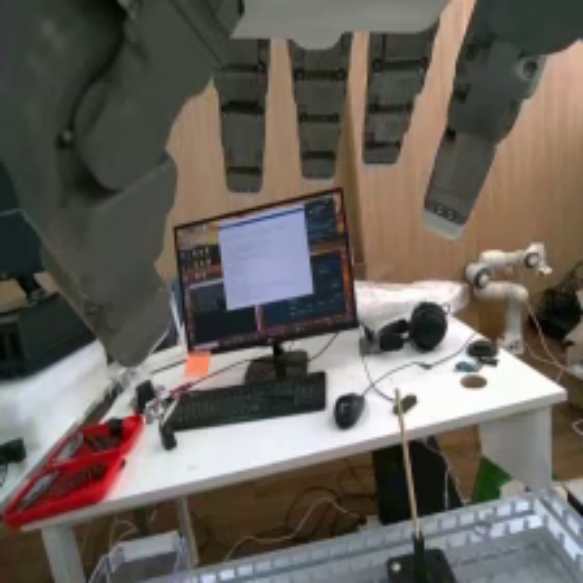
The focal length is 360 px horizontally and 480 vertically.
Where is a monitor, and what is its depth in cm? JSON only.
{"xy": [282, 271], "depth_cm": 108.3}
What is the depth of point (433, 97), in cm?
245.6
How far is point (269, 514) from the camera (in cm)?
177.9
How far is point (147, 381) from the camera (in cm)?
112.2
